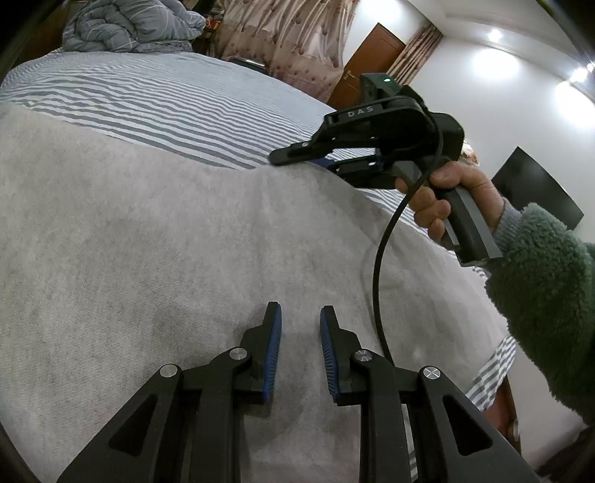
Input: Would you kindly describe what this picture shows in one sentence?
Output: In a bedroom, a person in a fuzzy green sleeve holds a black gripper at the edge of a large greyish cloth lying on a striped bed, while another gripper's two jaws show in the foreground.
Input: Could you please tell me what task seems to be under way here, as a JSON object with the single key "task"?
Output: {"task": "handling a piece of fabric on a bed with hand-held grippers"}
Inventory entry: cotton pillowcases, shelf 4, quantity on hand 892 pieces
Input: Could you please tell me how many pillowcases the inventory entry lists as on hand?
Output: 892 pieces
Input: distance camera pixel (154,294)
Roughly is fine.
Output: Around 0.09 m.
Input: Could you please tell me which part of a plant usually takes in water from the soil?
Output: A plant usually takes in water from the soil through its roots.
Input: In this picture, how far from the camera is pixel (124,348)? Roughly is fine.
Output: Approximately 0.07 m.
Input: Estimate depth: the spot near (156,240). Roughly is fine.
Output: 0.10 m or so.
